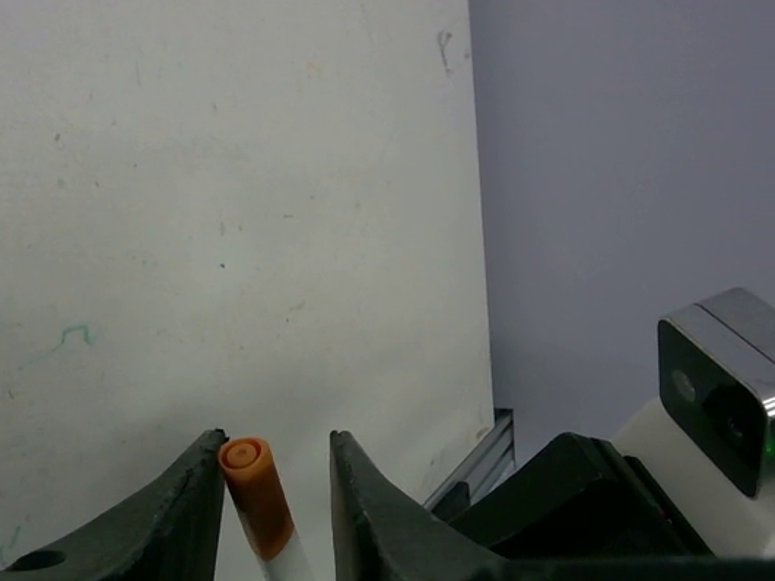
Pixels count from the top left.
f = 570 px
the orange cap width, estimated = 1.1 centimetres
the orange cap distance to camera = 12.6 centimetres
